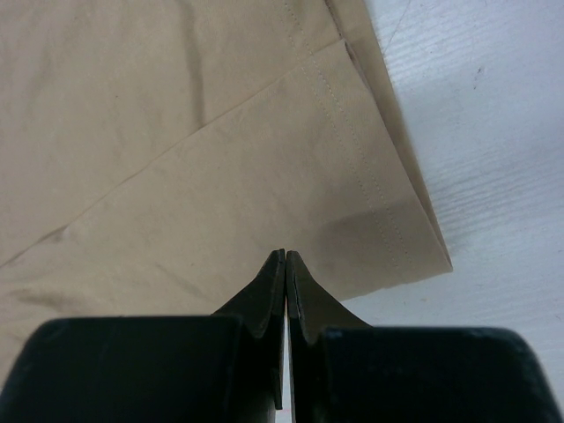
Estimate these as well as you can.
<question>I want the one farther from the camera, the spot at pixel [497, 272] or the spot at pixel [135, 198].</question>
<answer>The spot at pixel [135, 198] lies farther out.</answer>
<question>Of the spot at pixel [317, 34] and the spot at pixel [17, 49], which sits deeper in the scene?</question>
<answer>The more distant is the spot at pixel [17, 49].</answer>
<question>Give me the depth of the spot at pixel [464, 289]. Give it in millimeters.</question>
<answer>The depth is 175 millimetres.</answer>
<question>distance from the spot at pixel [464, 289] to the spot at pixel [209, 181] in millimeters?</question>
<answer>I get 147 millimetres.</answer>
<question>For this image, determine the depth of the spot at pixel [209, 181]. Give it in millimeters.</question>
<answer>It's 195 millimetres away.</answer>
